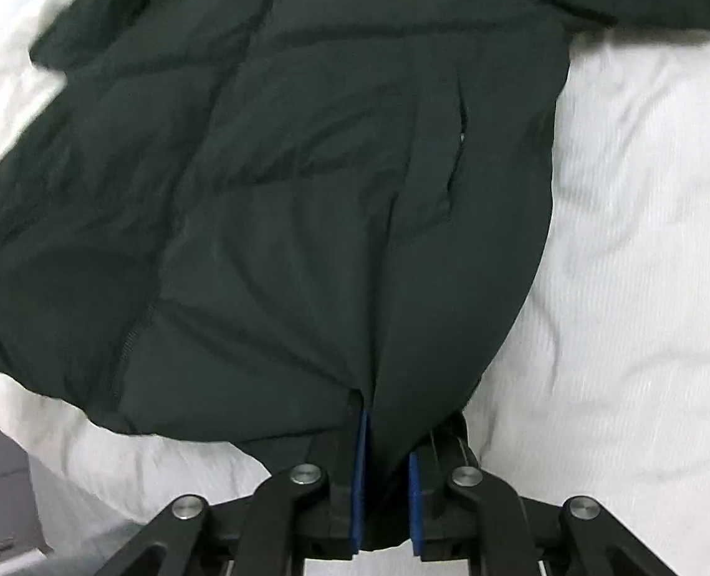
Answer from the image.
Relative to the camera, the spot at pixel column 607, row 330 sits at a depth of 9 inches.
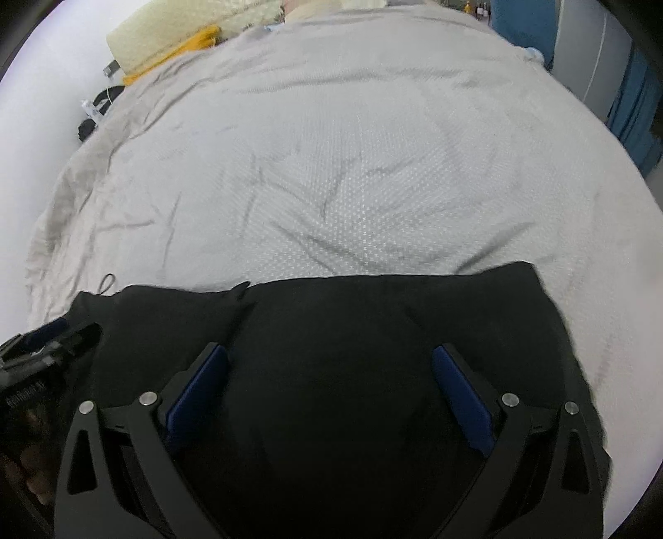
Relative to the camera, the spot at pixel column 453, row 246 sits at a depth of 8 inches.
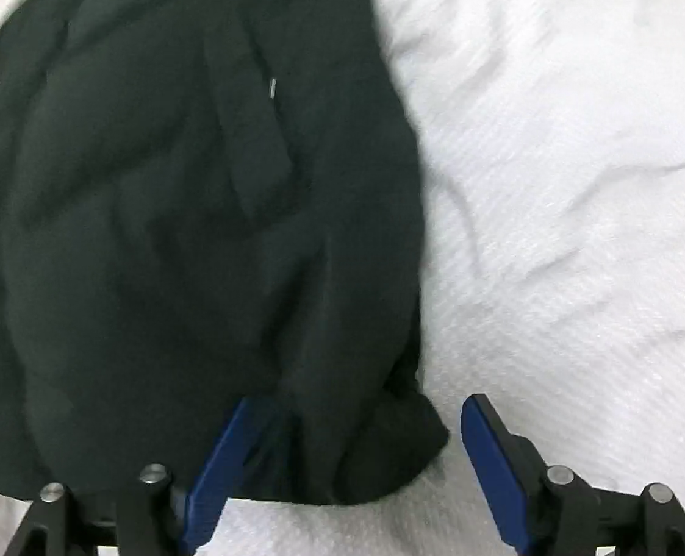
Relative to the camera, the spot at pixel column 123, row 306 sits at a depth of 6 inches.
